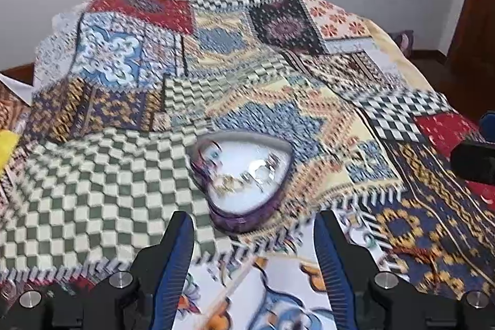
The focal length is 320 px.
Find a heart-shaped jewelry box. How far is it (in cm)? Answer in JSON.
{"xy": [241, 171], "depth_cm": 29.6}
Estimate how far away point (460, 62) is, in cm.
182.6
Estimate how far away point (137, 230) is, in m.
0.266
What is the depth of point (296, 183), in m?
0.309
